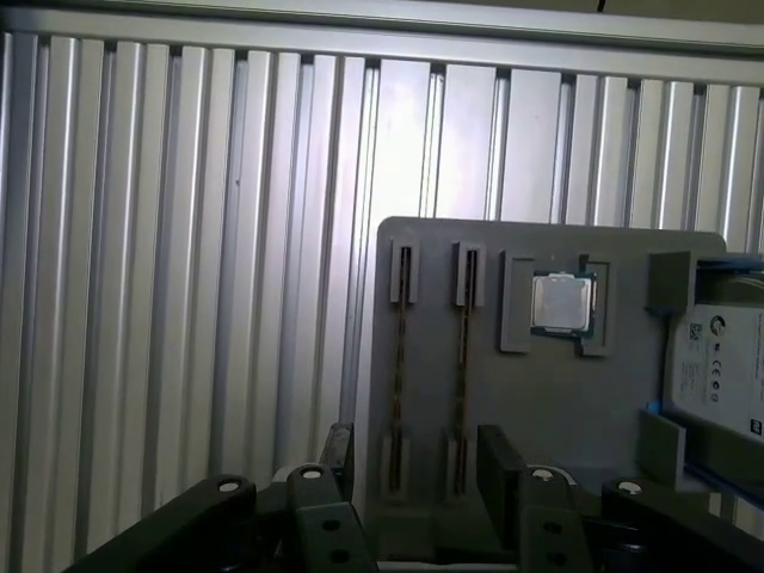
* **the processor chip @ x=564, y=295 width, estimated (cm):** 3.3
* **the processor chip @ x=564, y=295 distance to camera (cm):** 26.5
